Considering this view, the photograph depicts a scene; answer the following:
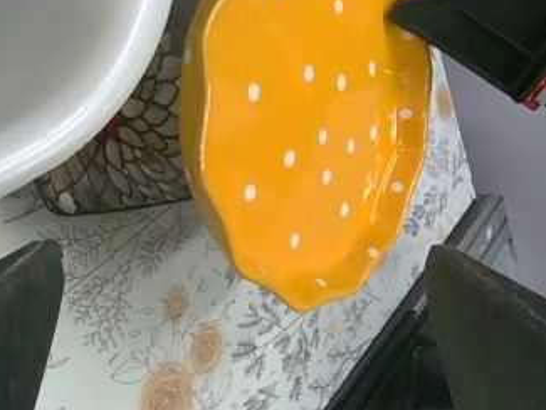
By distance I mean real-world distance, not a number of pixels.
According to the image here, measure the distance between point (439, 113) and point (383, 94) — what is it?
0.35 metres

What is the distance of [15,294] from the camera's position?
0.390 ft

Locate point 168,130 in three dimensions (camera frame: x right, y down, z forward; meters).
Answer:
(-0.058, -0.042, 0.366)

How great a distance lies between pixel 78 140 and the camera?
170 mm

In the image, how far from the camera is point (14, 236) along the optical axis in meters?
0.31

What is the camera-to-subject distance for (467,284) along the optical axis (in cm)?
12.4

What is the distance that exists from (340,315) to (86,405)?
0.24m

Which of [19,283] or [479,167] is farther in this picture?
[479,167]

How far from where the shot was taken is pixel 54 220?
1.073ft

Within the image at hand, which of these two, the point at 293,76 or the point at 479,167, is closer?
the point at 293,76

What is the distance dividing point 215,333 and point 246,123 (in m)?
0.18

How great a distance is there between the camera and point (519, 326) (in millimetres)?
101

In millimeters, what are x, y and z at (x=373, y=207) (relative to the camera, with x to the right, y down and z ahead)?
(57, 1, 378)

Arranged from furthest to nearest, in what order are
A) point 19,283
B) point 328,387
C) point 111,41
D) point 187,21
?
point 328,387 > point 187,21 > point 111,41 > point 19,283

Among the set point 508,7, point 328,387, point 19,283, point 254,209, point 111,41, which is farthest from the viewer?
point 328,387

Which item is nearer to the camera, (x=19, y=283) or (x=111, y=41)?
(x=19, y=283)

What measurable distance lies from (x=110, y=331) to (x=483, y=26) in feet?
0.85

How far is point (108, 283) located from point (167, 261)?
44mm

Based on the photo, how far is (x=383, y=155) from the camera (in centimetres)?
38.1

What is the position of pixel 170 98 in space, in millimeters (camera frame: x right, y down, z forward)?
(-58, -60, 369)

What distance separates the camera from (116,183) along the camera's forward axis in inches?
12.79

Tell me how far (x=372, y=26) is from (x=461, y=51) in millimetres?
55

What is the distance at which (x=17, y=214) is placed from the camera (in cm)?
31.1
